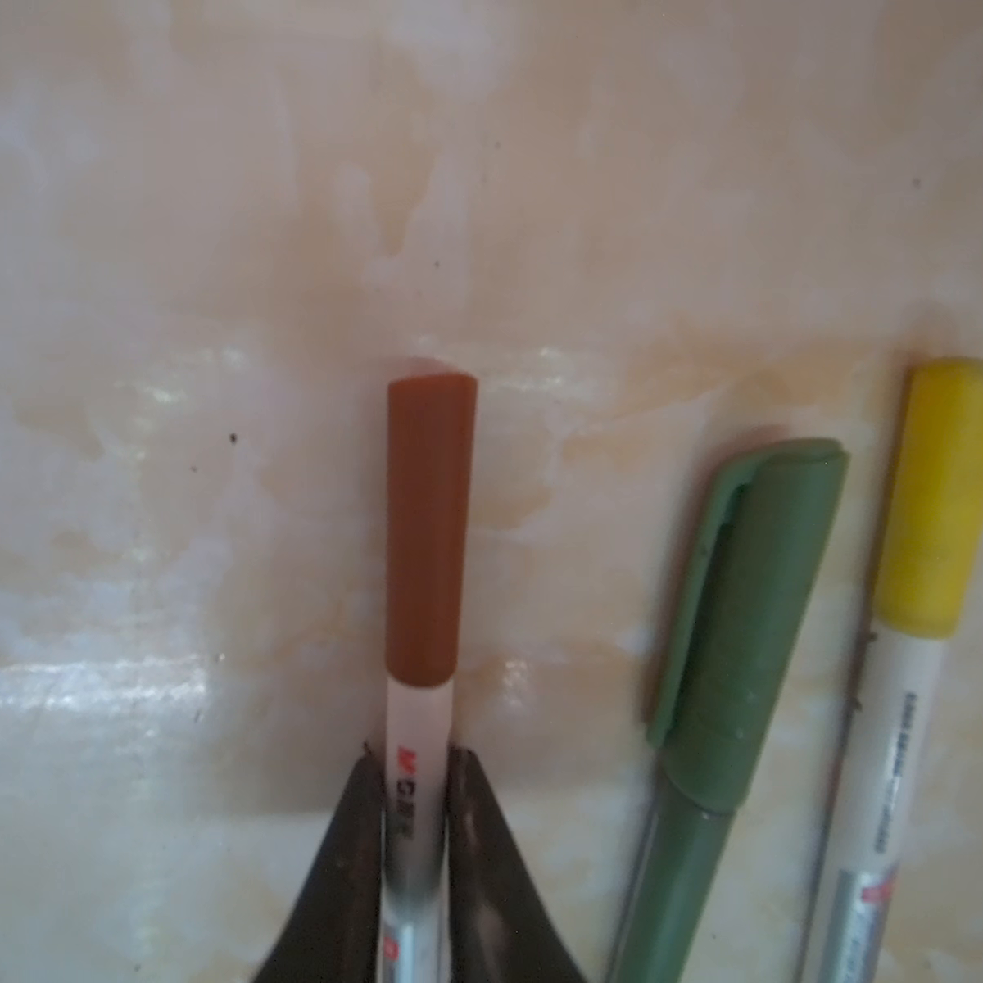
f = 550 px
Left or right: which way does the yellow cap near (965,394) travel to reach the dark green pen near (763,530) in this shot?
Left
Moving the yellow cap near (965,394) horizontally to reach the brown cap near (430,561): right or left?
Left
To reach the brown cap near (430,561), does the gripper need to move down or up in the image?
Up
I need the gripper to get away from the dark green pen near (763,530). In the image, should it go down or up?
Down
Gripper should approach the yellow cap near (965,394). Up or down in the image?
Up
